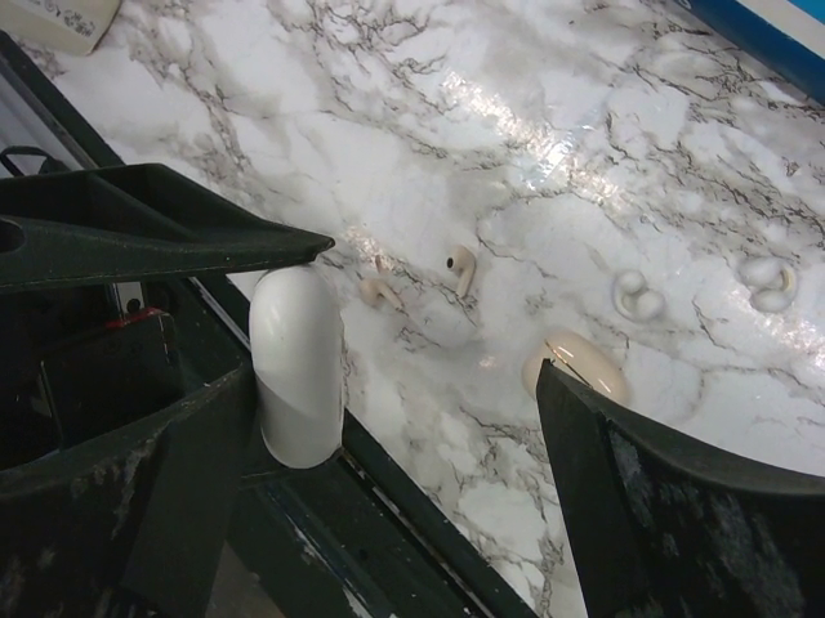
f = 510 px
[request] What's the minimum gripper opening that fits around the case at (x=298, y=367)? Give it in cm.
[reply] Best guess: 2.5cm.
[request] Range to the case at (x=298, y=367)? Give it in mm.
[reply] Its depth is about 141mm.
